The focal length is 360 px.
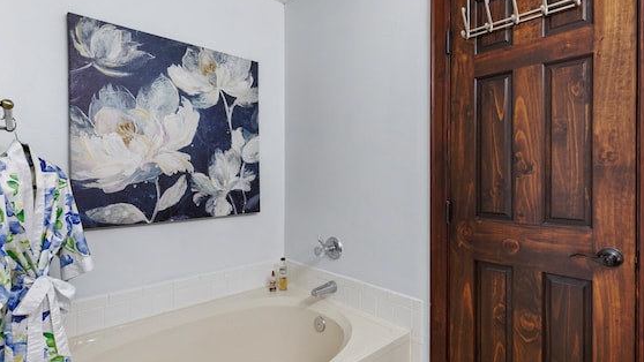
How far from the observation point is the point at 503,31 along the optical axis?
53.6 inches

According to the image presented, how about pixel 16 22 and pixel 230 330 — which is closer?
pixel 16 22

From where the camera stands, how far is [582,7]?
1.18 meters

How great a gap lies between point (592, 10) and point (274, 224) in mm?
1822

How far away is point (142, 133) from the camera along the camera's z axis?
1.71 metres

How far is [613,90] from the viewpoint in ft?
3.66

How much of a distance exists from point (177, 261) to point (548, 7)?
1.94m

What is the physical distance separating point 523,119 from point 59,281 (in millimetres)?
1632

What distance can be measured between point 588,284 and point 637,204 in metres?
0.30

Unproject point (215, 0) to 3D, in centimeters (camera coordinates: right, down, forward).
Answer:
(-59, -99, 199)

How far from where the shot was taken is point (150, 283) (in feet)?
5.84

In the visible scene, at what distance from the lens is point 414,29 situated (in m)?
1.61

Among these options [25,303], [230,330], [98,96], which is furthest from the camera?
[230,330]

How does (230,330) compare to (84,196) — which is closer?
(84,196)

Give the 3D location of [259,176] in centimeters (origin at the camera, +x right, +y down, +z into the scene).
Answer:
(-38, -2, 217)

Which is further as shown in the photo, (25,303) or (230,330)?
(230,330)

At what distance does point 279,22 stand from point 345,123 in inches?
34.7

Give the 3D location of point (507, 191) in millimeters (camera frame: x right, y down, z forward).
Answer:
(704, 42, 1357)

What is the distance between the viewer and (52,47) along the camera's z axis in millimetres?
1502

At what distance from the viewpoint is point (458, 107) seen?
4.89ft

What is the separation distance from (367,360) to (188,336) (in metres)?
0.90

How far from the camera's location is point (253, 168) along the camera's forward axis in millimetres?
2129

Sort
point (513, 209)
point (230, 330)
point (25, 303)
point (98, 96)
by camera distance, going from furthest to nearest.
point (230, 330)
point (98, 96)
point (513, 209)
point (25, 303)
